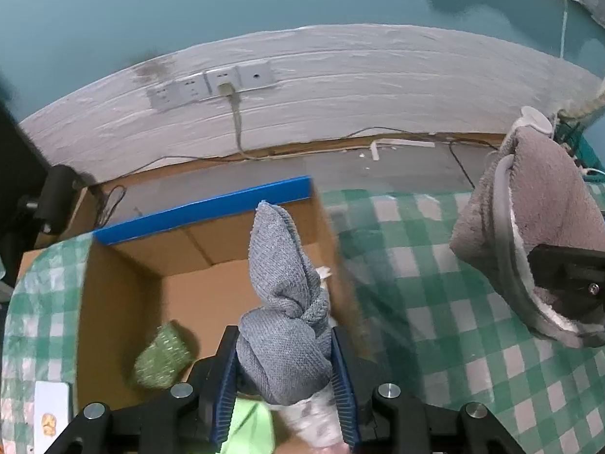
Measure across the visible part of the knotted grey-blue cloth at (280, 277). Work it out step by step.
True size ~ 7.7 cm
Edge pixels: (278, 206), (285, 405)
Apparent size = sqrt((285 - 278)**2 + (405 - 206)**2) = 199 px
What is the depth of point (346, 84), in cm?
70.7
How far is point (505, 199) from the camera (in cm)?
8.3
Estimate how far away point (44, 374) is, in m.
0.30
